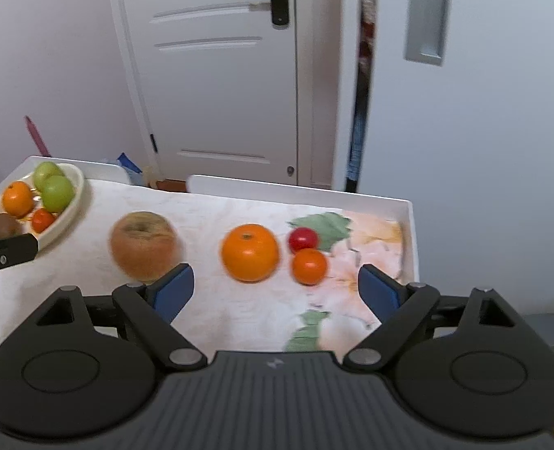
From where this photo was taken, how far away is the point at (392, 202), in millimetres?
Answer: It's about 329 mm away.
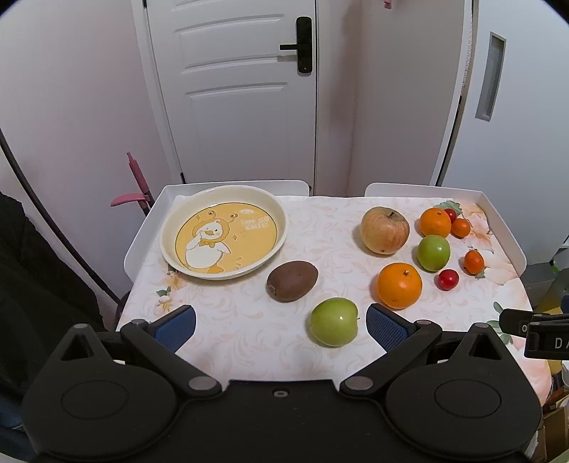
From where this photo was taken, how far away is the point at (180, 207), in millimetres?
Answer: It's about 434 mm away.
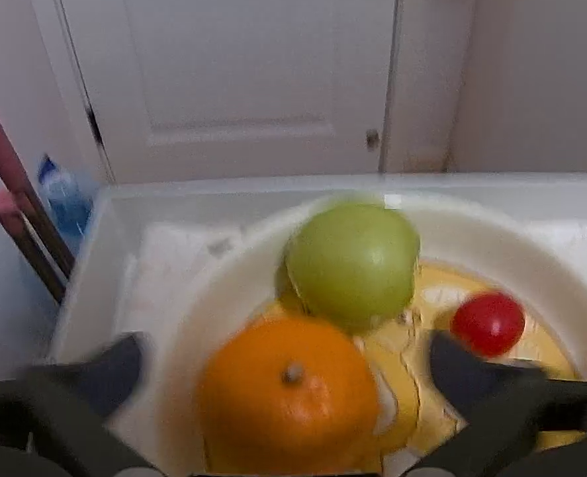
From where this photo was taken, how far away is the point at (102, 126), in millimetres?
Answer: It's about 1226 mm away.
